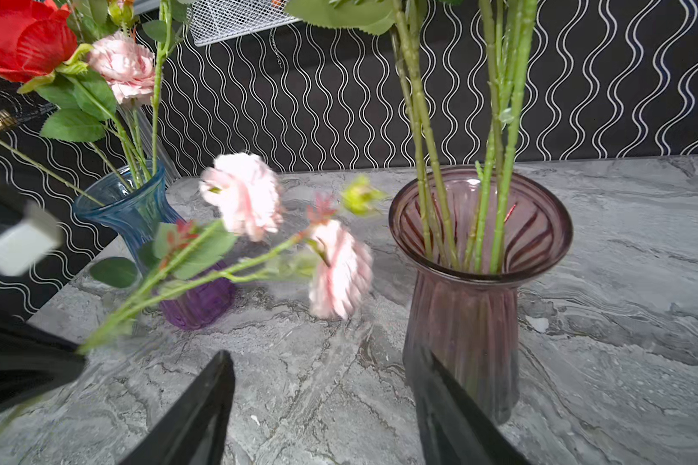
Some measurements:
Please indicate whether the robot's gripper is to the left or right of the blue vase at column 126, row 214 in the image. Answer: right
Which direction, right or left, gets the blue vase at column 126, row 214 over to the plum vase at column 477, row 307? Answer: right
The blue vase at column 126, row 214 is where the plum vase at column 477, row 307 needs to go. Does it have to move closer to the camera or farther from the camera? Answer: farther
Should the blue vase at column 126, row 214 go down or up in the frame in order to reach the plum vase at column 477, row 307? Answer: down
